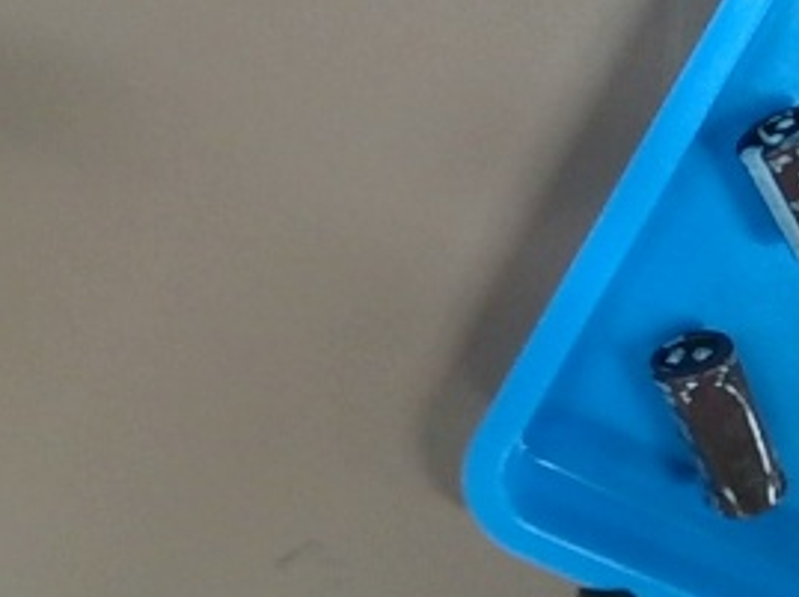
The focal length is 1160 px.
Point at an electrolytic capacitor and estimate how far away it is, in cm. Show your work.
Location: (696, 366)
Opposite edges: (683, 334), (752, 514)
Apparent span = √((752 - 683)² + (514 - 334)²) = 193 px
Actual span ≈ 6.7 cm
Depth = focal length · actual span / apparent span = 1160 · 6.7 / 193 = 40.3 cm
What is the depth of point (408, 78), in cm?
39.1
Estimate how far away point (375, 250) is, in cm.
41.1
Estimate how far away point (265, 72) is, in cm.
39.3
